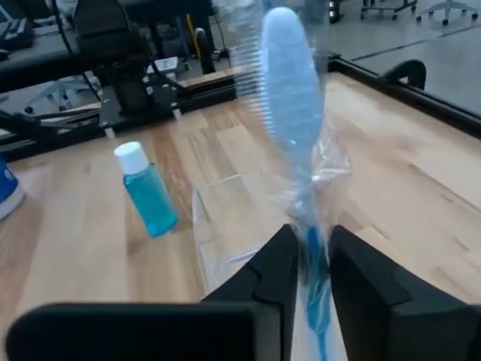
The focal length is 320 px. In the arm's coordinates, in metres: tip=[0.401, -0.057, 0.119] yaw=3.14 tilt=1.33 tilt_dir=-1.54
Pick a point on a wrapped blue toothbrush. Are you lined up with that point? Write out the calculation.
Wrapped blue toothbrush: at (292, 90)
Where the gripper would land if lowered vertically: (312, 236)
Error right in the image ≈ -0.001 m
Error up in the image ≈ 0.021 m
Image right, in the arm's axes = (cos(yaw), sin(yaw)) = (cos(3.14), sin(3.14)) = (-1.000, 0.002)
Image up, in the arm's axes = (-sin(yaw), cos(yaw)) = (-0.002, -1.000)
Move = error right · image right + error up · image up = -0.001 · (-1.000, 0.002) + 0.021 · (-0.002, -1.000) = (0.001, -0.021) m
Goal = tip + move = (0.401, -0.057) + (0.001, -0.021) = (0.402, -0.078) m
Length of the move = √(0.001² + (-0.021)²) = 0.021 m
Lined up (within 0.02 m)? 0.021 ≥ 0.02, so no
